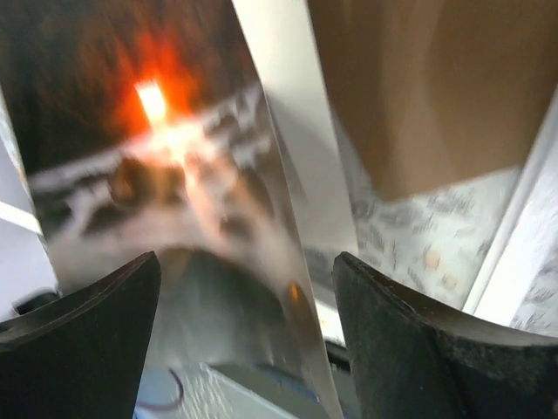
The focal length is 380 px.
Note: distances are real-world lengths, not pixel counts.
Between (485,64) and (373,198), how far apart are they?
103 millimetres

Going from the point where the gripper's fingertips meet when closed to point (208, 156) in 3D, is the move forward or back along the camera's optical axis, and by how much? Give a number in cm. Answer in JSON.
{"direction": "forward", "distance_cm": 10.7}

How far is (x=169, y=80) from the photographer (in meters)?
0.257

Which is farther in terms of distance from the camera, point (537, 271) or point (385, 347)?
point (537, 271)

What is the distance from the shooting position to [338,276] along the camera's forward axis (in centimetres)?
14.3

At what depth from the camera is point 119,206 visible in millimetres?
298

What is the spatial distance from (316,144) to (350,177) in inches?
1.35

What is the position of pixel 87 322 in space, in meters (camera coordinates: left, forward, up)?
(0.043, 0.080, -0.025)

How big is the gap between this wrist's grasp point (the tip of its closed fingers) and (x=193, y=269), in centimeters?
15.9

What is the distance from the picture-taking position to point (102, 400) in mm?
88

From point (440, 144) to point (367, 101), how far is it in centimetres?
5.0

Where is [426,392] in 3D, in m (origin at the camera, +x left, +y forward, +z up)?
(-0.028, 0.073, -0.035)

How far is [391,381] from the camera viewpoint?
9.1 centimetres

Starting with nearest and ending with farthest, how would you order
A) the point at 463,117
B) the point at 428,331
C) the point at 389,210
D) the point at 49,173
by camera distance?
the point at 428,331, the point at 463,117, the point at 389,210, the point at 49,173

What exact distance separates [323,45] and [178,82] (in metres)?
0.099

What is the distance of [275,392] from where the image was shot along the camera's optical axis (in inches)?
18.12

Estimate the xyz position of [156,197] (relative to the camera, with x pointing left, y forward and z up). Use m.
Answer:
(0.096, 0.287, 0.009)

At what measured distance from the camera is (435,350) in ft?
0.230

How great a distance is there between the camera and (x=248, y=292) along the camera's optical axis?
28.0cm

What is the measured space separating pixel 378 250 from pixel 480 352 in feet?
0.750

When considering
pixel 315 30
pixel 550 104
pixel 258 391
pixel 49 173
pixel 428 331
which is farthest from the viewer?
pixel 258 391

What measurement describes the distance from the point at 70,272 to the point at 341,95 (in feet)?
0.882

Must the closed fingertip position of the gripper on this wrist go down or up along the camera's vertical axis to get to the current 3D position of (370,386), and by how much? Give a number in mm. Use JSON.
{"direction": "down", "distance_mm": 29}

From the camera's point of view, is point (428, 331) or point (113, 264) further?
point (113, 264)

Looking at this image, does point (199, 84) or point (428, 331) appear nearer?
point (428, 331)

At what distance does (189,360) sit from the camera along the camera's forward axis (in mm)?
318

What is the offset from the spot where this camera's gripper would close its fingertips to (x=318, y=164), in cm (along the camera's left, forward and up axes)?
(-4.0, 11.8, 5.1)
